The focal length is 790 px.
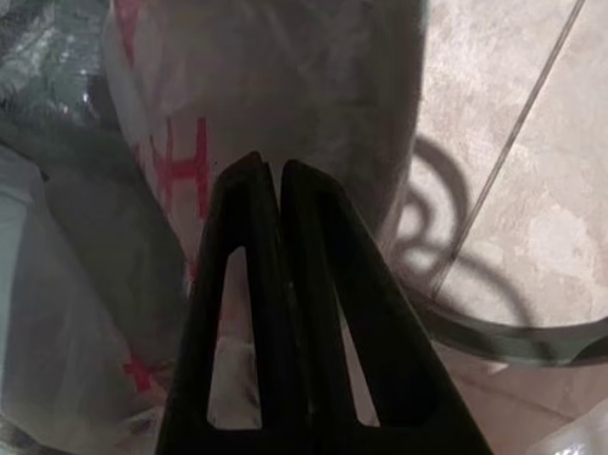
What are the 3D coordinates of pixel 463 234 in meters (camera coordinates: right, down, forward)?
(0.080, 0.004, 0.409)

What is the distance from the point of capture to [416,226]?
41.6cm

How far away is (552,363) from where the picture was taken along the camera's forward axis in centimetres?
42.8

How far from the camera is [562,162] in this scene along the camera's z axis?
15.64 inches

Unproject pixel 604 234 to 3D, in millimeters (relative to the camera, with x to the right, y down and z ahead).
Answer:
(148, 3, 407)

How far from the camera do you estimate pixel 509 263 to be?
1.356 ft

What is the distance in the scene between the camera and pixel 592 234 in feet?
1.335

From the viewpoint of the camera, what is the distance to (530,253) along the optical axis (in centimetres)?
41.1

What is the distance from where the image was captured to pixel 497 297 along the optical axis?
0.420 m

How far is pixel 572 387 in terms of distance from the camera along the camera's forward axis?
17.40 inches

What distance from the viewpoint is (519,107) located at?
390mm

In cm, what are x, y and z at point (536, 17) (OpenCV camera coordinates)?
(10.8, -9.8, 37.8)
